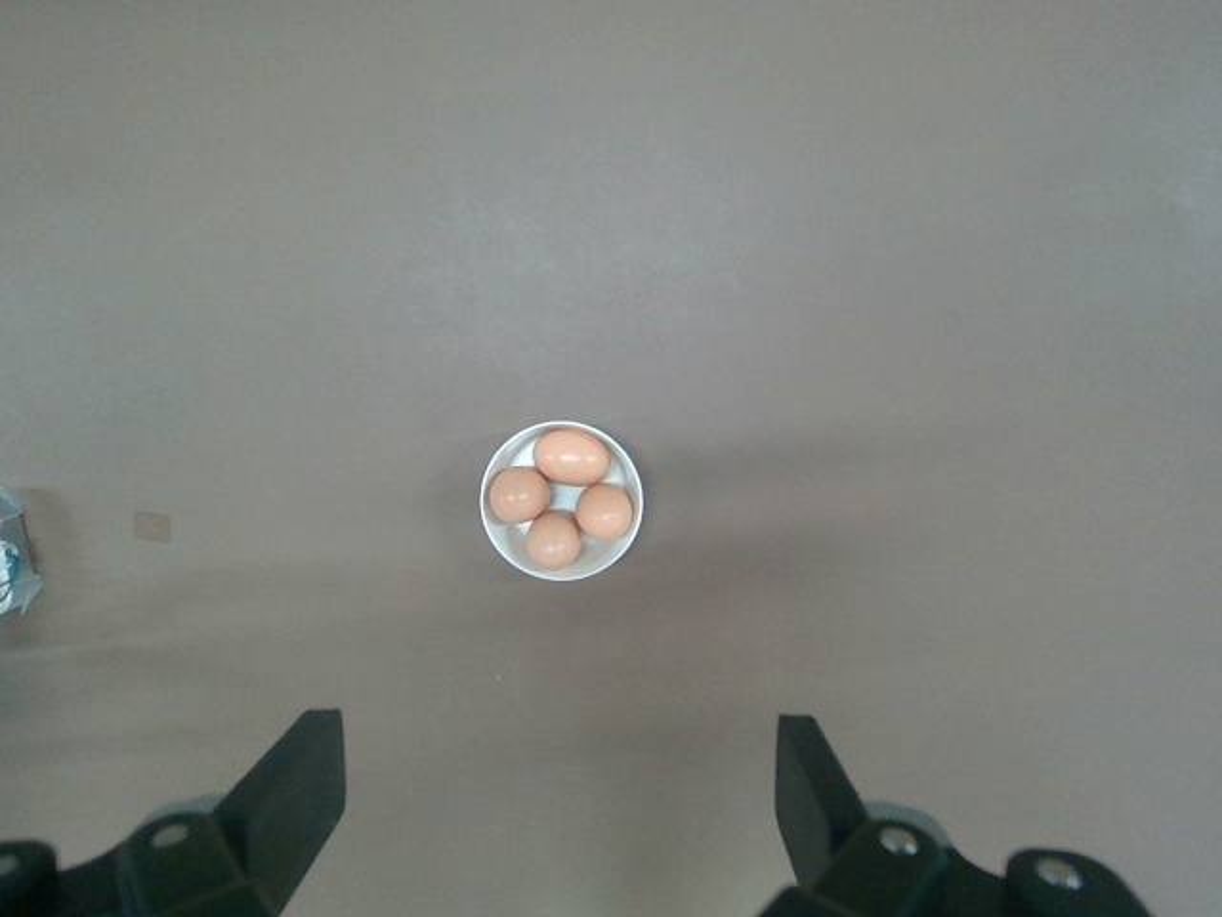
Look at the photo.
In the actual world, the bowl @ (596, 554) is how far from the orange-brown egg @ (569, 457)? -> Somewhere around 0.077 m.
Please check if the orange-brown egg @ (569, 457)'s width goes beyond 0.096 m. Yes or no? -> No.
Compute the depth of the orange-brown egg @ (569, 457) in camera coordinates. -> About 0.542 m from the camera.
